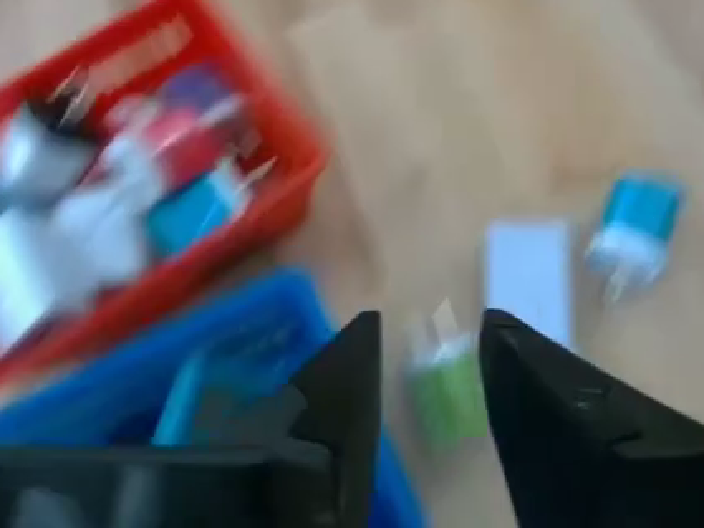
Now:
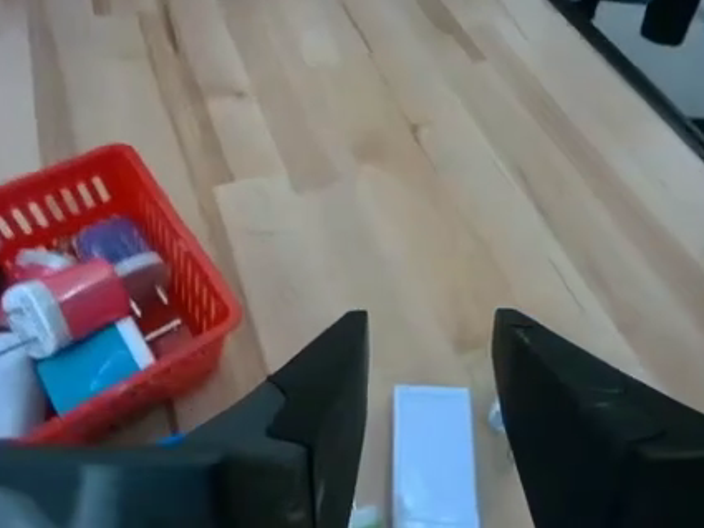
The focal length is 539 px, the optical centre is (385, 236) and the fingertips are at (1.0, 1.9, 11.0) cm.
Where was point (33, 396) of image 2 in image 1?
[148, 241]
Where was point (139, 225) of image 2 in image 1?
[220, 70]
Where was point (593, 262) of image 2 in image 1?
out of view
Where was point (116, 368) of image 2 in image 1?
[220, 211]
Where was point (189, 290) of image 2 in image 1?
[277, 132]
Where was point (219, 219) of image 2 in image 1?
[301, 56]
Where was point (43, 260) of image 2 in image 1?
[138, 111]
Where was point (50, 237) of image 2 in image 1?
[143, 84]
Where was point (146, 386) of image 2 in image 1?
[244, 232]
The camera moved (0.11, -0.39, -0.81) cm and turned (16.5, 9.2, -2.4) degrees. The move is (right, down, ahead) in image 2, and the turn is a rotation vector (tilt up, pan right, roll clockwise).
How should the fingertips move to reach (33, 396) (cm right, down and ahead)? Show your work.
Same point in image 1: (148, 241)
Lens distortion: small, but the point shifts too little to triangulate reliably
Estimated depth: about 20.5 cm
Right of the camera: about -13.6 cm
Down from the camera: about 6.2 cm
Offset = (right, down, depth) - fingertips = (-13.6, 6.2, 20.5) - (1.0, 1.9, 11.0) = (-14.6, 4.3, 9.5) cm
Would closing now pinch that exact spot? no
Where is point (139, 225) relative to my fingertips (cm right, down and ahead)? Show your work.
Same point in image 1: (220, 70)
Lens distortion: small
Without the rotation = (220, 70) rotated by (-16.5, -9.2, 2.4) degrees = (134, 217)
Disparity in y = 217 - 225 = -8 px, too small to triangulate
Estimated depth: about 25.5 cm
Right of the camera = (x - centre x) * depth / focal length = (139 - 385) * 25.5 / 539 = -11.6 cm
Down from the camera = (y - centre y) * depth / focal length = (225 - 236) * 25.5 / 539 = -0.5 cm
Offset = (right, down, depth) - fingertips = (-11.6, -0.5, 25.5) - (1.0, 1.9, 11.0) = (-12.6, -2.4, 14.5) cm
Would closing now pinch that exact spot? no
